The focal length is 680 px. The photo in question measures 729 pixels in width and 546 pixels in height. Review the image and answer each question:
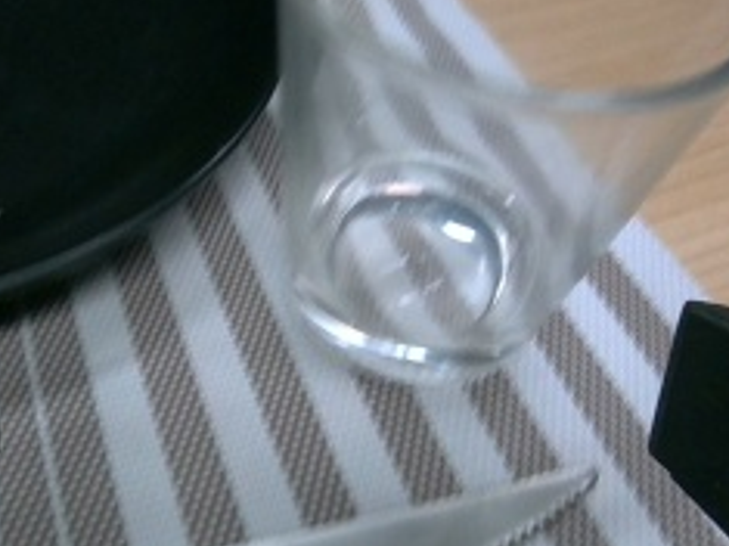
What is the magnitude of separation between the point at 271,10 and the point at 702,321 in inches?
5.59

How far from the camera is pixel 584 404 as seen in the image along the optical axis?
0.161m

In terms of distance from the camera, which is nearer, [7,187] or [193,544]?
[193,544]

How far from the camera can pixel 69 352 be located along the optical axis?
5.84 inches

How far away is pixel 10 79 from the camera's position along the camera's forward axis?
0.191 meters

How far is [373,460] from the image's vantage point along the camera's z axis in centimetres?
14.5

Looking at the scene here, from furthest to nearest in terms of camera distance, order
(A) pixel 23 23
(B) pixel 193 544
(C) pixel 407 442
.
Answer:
(A) pixel 23 23, (C) pixel 407 442, (B) pixel 193 544

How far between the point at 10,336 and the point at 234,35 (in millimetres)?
102

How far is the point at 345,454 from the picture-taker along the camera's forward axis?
0.145 m

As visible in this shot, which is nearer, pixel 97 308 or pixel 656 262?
pixel 97 308

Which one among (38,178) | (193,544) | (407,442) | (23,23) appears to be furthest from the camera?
(23,23)

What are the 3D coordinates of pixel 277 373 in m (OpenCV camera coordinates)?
(-0.020, 0.023, 0.154)

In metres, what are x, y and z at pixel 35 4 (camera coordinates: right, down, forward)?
(-0.107, -0.088, 0.209)

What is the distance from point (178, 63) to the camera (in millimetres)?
194

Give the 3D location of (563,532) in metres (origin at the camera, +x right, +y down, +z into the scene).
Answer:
(0.040, 0.053, 0.142)

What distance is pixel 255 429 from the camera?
5.70 inches

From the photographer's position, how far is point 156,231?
6.78 inches

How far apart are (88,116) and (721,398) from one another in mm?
167

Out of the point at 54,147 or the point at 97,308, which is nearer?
the point at 97,308

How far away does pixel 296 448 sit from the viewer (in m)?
0.144

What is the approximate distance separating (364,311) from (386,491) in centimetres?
3.9
